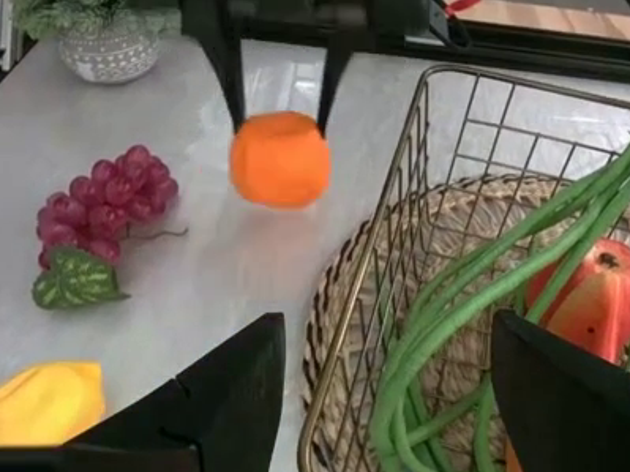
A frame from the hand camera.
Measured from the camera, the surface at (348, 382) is 0.31 m away.
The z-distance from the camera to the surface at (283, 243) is 0.39 m.
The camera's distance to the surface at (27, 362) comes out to 0.32 m.
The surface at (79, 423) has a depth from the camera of 0.27 m.
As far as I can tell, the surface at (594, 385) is 0.07 m from the camera.
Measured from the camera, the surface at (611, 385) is 0.07 m away.
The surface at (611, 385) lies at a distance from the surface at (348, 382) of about 0.26 m.
